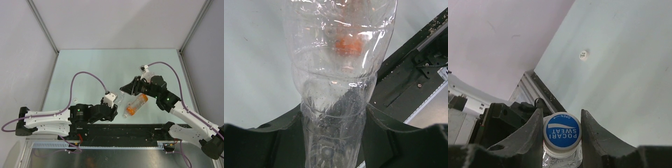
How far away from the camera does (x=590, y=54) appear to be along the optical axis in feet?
1.809

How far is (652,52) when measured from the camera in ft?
1.322

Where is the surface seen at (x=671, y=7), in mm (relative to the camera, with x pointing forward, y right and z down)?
(404, 249, -171)

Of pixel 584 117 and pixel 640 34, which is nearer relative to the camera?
pixel 584 117

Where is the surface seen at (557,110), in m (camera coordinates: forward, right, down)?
(0.589, -0.009, 0.086)

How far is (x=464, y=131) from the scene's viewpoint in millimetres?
165

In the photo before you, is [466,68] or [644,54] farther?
[466,68]

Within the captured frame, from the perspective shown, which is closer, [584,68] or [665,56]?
[665,56]

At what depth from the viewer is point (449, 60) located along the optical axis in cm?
67.9

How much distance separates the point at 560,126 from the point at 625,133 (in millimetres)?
321

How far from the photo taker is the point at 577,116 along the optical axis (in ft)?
1.680

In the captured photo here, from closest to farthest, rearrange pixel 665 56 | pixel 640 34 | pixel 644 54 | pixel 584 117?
pixel 584 117 < pixel 665 56 < pixel 644 54 < pixel 640 34

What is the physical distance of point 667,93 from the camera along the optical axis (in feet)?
1.149

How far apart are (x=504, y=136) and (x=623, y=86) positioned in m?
0.301

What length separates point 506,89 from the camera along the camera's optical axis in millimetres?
839

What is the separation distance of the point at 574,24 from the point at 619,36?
0.226 meters

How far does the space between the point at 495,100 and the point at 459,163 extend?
19.99 inches

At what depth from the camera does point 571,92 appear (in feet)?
1.842

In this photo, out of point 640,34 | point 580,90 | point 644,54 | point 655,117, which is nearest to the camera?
point 655,117

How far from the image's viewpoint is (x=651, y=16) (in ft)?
1.426

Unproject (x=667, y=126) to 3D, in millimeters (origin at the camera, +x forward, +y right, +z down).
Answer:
(330, 203, 80)

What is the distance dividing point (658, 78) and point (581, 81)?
0.221 metres

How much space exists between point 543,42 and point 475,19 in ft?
0.895
